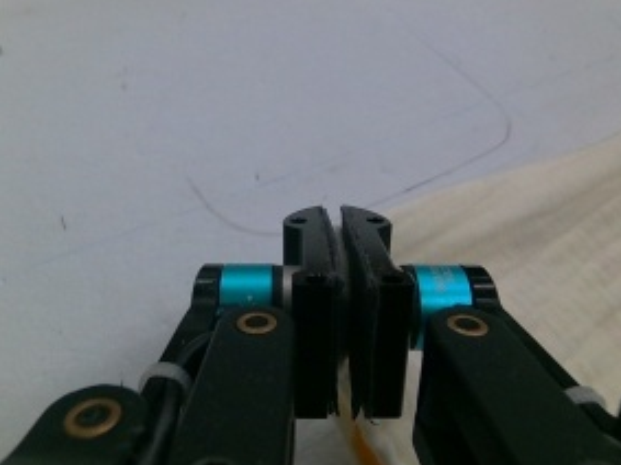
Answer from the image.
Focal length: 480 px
### How much greater is the camera distance to the spot at pixel column 391, row 9 than to the spot at pixel column 102, row 198 in centimetres?
10.8

### Estimate the camera's range to the orange strip @ column 356, row 446. Report lengths in centimetres.
10.1

### Give the depth of the spot at pixel column 181, row 119 relative to the camera. Report lengths in centimetres.
18.3

### Roughly how far is the spot at pixel column 578, row 27 from the orange strip @ column 356, row 446 in the actual scene in centimetres?
28.5

### Is the spot at pixel column 435, row 211 farther from the camera than the spot at pixel column 426, row 330?
Yes

### the spot at pixel column 80, row 196 further from lens than the spot at pixel column 578, row 27
No

### Compute the norm of the vector from the spot at pixel column 181, row 119 to the spot at pixel column 102, row 198. Report lengths in centimetres.
4.7

